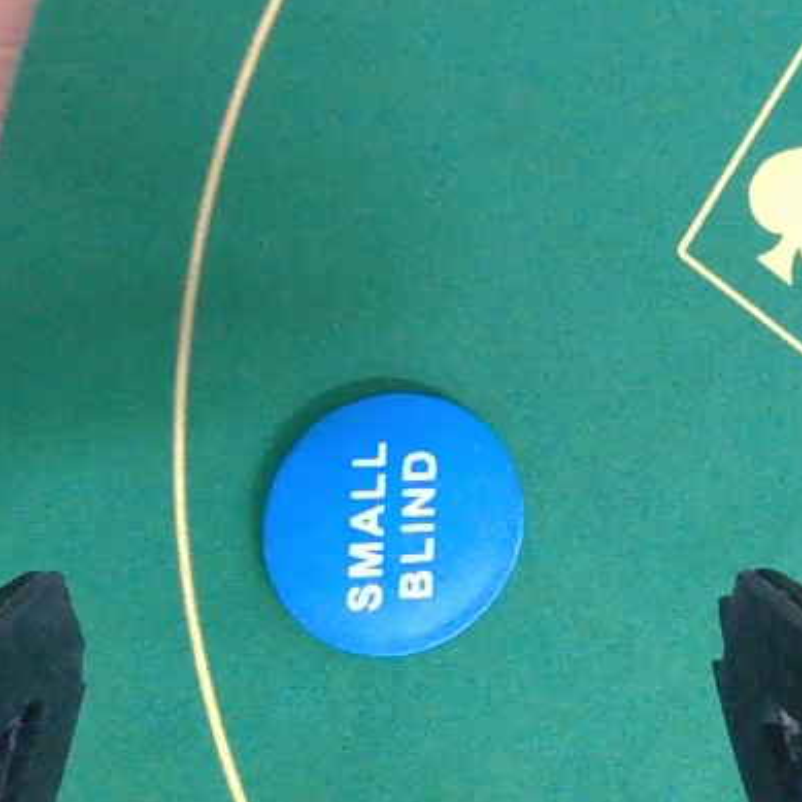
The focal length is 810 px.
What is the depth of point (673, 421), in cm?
16.5
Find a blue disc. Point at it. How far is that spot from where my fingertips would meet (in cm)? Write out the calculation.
Where the fingertips would meet: at (396, 621), depth ≈ 9.5 cm
Blue disc: at (394, 518), depth ≈ 14.7 cm
Forward = object depth − fingertip depth = 14.7 − 9.5 = 5.2 cm
Right of the fingertips ≈ 0.0 cm
Down from the fingertips ≈ 0.0 cm
Total distance = √(forward² + right² + down²) = √(5.2² + 0.0² + 0.0²) = 5.2 cm
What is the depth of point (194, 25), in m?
0.141
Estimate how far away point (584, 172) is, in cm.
15.9
